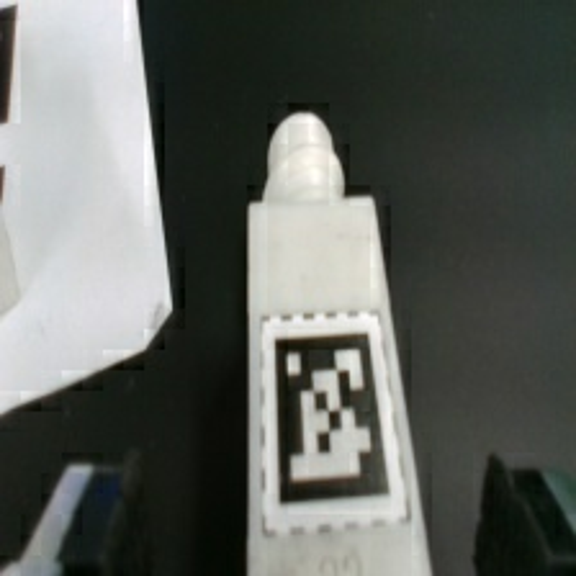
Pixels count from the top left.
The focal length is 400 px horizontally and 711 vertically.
The nearer to the camera, of the spot at column 99, row 291 and the spot at column 389, row 340, is the spot at column 389, row 340.
Along the camera's viewing axis, the spot at column 435, row 538 is 9.8 cm out.
Between the spot at column 42, row 446 and the spot at column 466, row 237, the lens is nearest to the spot at column 42, row 446.
The distance between the lens and the spot at column 186, row 232 is 13.2 cm.
From where the picture was taken, the spot at column 235, row 330 is about 11.9 cm away.
